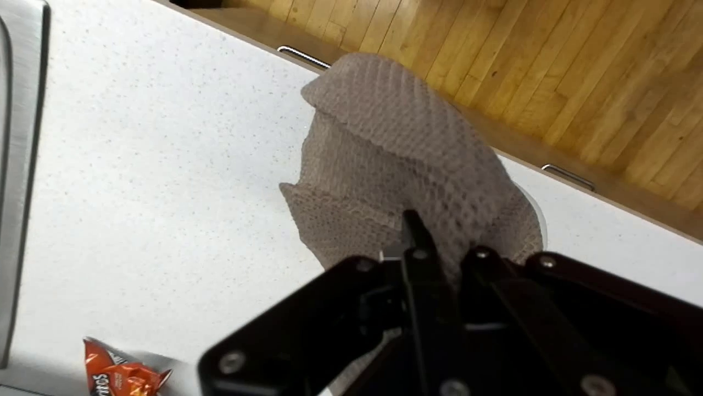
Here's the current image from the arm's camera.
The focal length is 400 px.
Question: depth of the towel located at column 384, row 142
A: 166 millimetres B: 83 millimetres
Answer: A

Question: Taking depth into account, what's the distance between the spot at pixel column 190, row 135 and the towel located at column 384, row 142?
A: 367 millimetres B: 530 millimetres C: 254 millimetres D: 765 millimetres
Answer: A

Question: Estimate how far from the lens the spot at pixel column 11, row 274 is.
A: 361 millimetres B: 534 millimetres C: 245 millimetres
Answer: B

